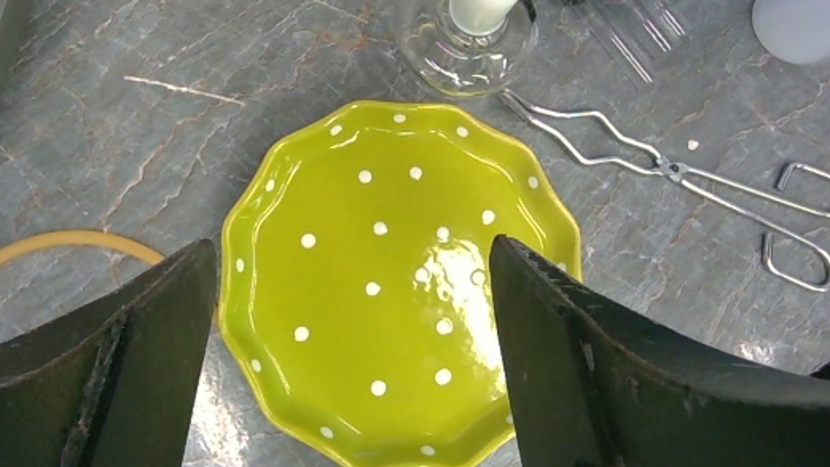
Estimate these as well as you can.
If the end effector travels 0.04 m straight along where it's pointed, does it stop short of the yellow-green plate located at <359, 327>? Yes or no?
Yes.

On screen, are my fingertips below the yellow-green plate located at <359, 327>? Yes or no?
No.

